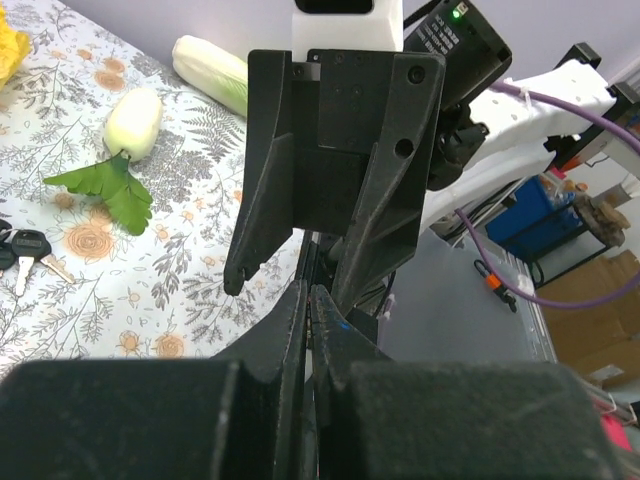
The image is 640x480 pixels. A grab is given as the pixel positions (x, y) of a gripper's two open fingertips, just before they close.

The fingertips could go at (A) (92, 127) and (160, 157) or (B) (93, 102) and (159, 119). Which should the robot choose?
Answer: A

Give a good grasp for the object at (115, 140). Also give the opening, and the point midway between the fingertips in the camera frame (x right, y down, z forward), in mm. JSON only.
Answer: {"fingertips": [[101, 146], [161, 150]], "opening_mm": 70, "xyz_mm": [-222, -117, 482]}

